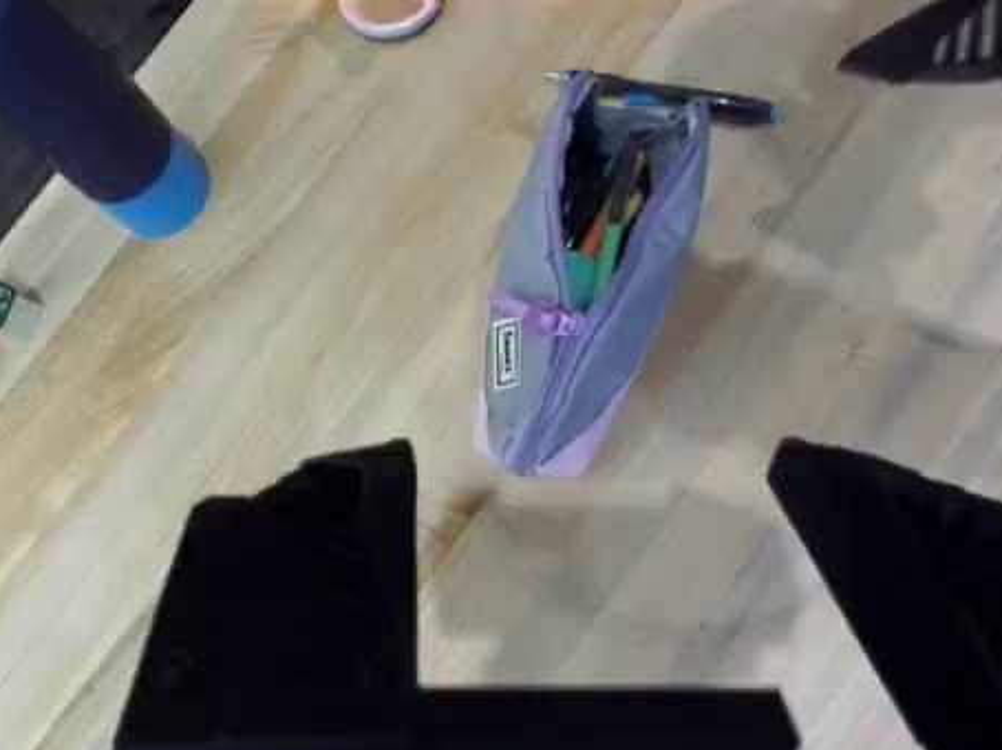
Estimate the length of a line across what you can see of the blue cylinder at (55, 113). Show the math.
Real span ≈ 6.5 cm
Endpoints: (28, 143), (106, 59)
Span in the image = √((106 - 28)² + (143 - 59)²) = 115 px
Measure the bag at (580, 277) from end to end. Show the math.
Real span ≈ 22.6 cm
Endpoints: (506, 469), (649, 103)
Span in the image = √((649 - 506)² + (469 - 103)²) = 393 px
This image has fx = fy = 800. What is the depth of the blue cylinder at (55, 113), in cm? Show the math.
Distance = focal length · real span / span in the image = 800 · 6.5 / 115 = 45.2 cm
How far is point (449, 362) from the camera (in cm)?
51.1
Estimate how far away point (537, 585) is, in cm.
47.2
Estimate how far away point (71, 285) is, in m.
0.58
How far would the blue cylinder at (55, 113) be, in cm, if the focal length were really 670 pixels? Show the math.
Distance = focal length · real span / span in the image = 670 · 6.5 / 115 = 37.9 cm
